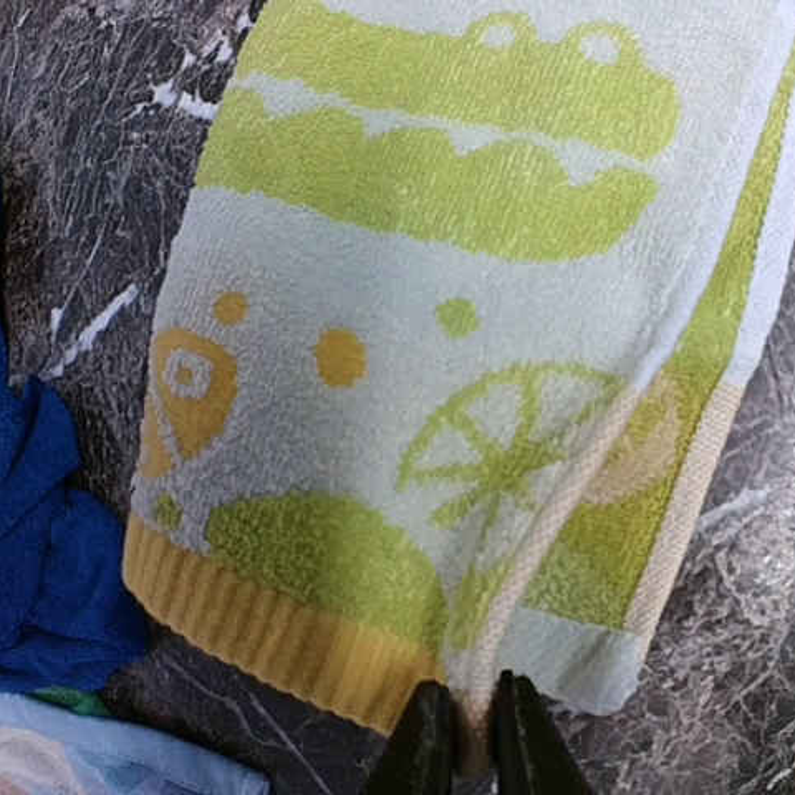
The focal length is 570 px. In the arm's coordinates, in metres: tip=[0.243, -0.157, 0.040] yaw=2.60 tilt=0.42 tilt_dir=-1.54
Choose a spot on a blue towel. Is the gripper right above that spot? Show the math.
Blue towel: at (42, 613)
Spot straight below the gripper: (475, 700)
Offset right in the picture ≈ -0.148 m
Offset up in the picture ≈ -0.018 m, ignoring height (the point only appears above the landing spot because of the viewpoint)
Picture right, in the arm's axes = (cos(yaw), sin(yaw)) = (cos(2.60), sin(2.60)) = (-0.857, 0.516)
Picture up, in the arm's axes = (-sin(yaw), cos(yaw)) = (-0.516, -0.857)
Move = offset right * picture right + offset up * picture up = -0.148 * (-0.857, 0.516) + (-0.018) * (-0.516, -0.857) = (0.136, -0.061) m
New position = tip + move = (0.243, -0.157) + (0.136, -0.061) = (0.379, -0.218) m
Distance to move = sqrt(0.136^2 + (-0.061)^2) = 0.149 m
Lined up (within 0.02 m)? 0.149 >= 0.02, so no
